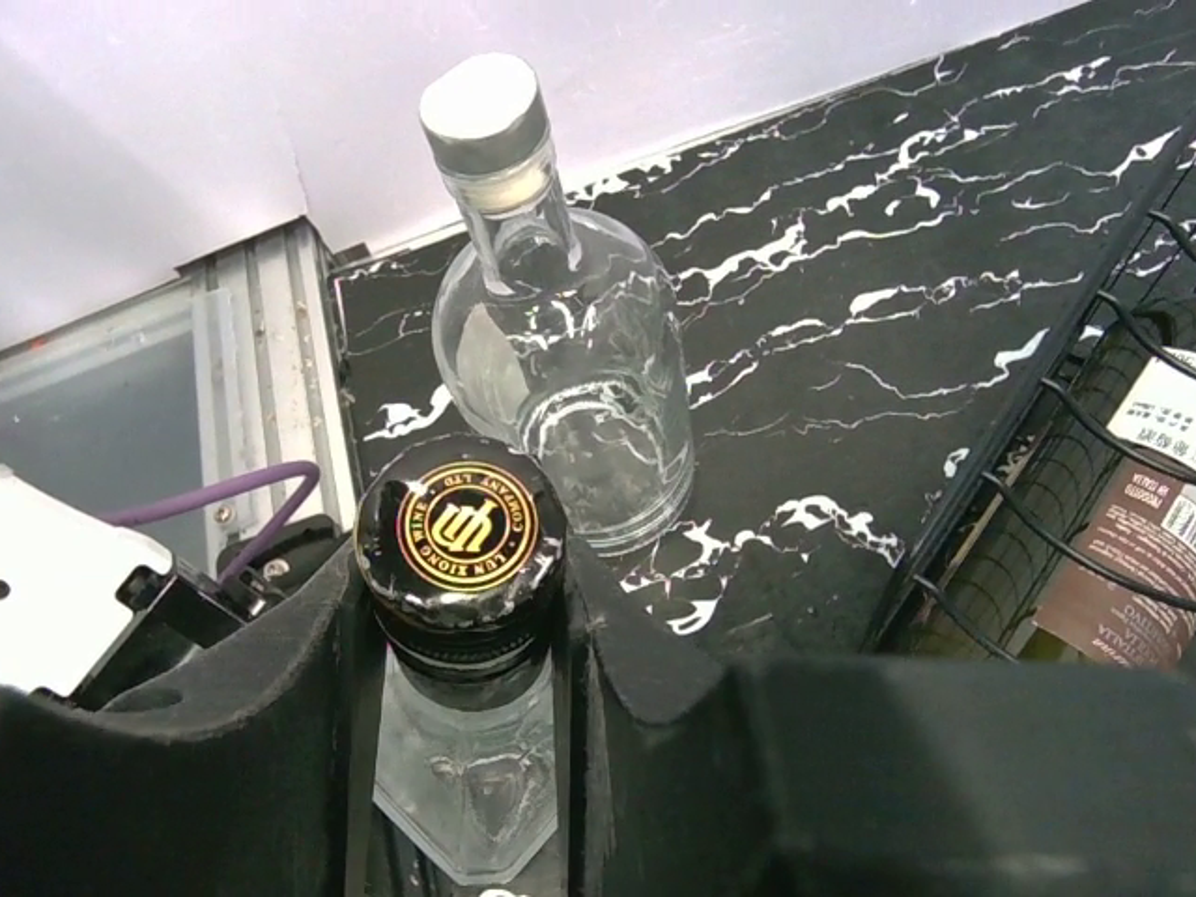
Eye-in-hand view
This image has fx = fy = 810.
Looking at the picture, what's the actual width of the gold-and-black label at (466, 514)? Roughly 0.019 m.
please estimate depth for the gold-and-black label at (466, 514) Roughly 0.112 m.
